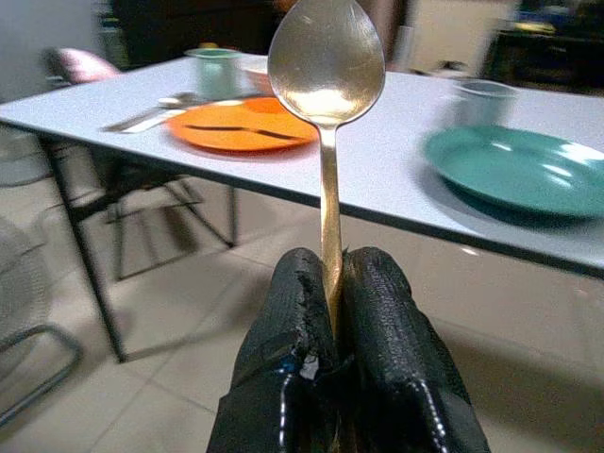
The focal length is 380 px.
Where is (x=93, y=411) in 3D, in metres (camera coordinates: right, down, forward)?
(-0.490, 0.442, 0.884)

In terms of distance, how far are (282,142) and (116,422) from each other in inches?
30.84

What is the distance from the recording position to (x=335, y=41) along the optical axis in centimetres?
13.6

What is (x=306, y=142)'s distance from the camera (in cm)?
51.0

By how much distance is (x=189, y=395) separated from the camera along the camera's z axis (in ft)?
2.999

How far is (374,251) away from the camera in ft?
0.292

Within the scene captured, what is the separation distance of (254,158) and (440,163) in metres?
0.228

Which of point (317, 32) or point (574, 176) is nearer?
point (317, 32)

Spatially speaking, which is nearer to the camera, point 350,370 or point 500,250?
point 350,370

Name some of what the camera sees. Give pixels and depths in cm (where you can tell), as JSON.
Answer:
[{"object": "spoon", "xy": [327, 66], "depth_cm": 13.6}, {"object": "counter", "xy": [414, 118]}, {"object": "teal plate", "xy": [514, 170], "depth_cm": 46.4}]

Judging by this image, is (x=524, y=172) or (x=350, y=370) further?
(x=524, y=172)

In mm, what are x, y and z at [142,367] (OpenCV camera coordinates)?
(-411, 374, 974)

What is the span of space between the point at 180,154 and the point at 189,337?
71.6 cm

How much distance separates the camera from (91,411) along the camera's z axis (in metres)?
0.882

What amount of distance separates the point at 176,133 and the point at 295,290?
489 millimetres

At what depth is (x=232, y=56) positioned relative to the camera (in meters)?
0.665

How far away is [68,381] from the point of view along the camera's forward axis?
94.0 centimetres

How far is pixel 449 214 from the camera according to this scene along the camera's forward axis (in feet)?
1.246
